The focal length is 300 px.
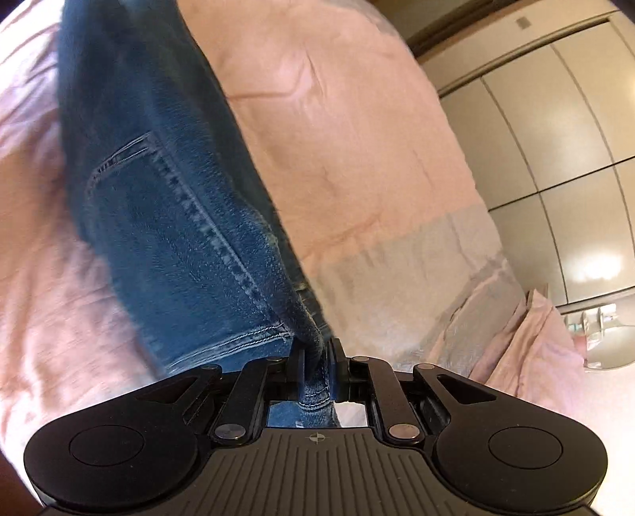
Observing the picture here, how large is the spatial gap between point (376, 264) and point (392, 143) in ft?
1.167

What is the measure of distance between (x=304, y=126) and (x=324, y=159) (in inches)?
2.99

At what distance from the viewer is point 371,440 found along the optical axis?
5.7 cm

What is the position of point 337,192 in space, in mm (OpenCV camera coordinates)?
(28, -150, 511)

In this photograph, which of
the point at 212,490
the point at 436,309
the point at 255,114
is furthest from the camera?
the point at 436,309

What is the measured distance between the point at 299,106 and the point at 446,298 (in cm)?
53.4

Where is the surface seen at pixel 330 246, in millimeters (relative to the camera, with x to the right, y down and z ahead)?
(14, -49, 468)

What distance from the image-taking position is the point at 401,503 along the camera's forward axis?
0.040 metres

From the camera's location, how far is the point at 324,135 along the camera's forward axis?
1.738 ft

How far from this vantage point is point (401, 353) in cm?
51.1

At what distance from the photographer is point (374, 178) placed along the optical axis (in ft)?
1.952

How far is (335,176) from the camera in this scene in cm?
51.9

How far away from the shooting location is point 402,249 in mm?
594

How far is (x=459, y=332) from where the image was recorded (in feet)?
2.175

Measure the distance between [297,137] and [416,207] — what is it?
340 mm

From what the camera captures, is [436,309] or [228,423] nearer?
[228,423]

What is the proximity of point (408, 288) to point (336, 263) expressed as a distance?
7.51 inches

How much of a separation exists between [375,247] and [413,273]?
12.0 centimetres

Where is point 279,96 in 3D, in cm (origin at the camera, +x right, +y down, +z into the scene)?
(-7.8, -34.0, 48.0)

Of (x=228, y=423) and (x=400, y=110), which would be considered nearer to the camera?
(x=228, y=423)

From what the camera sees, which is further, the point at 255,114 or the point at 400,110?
the point at 400,110

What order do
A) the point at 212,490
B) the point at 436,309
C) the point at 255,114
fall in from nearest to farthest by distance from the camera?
the point at 212,490 < the point at 255,114 < the point at 436,309

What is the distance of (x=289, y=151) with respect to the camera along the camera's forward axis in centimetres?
46.3
